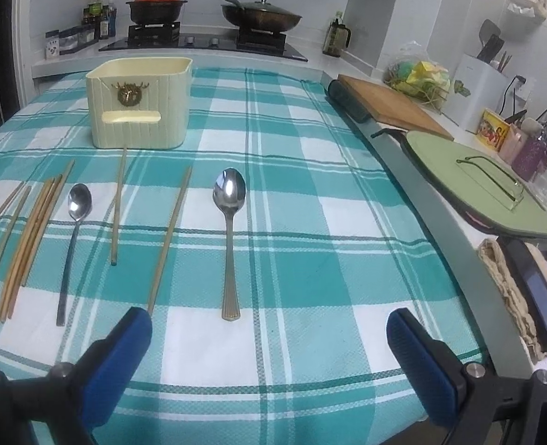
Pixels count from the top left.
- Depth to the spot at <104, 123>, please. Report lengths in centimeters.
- It's 36.0 centimeters away.
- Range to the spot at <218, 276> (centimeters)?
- That's 26.8 centimeters.
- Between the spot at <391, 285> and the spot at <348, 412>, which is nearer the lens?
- The spot at <348, 412> is closer to the camera.
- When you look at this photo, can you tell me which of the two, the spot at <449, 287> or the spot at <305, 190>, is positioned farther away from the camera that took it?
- My answer is the spot at <305, 190>.
